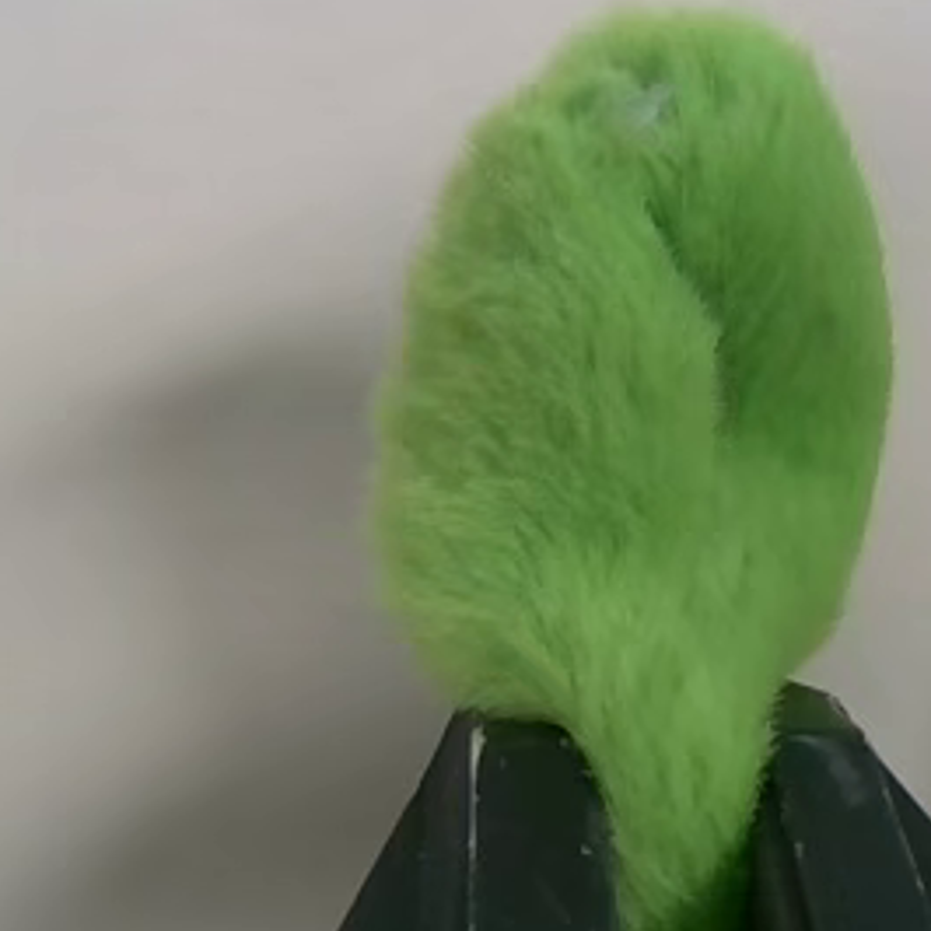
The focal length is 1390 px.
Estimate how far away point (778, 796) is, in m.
0.076
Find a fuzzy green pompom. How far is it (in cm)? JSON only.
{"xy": [635, 404], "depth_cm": 8.0}
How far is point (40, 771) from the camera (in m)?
0.117
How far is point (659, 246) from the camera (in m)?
0.080
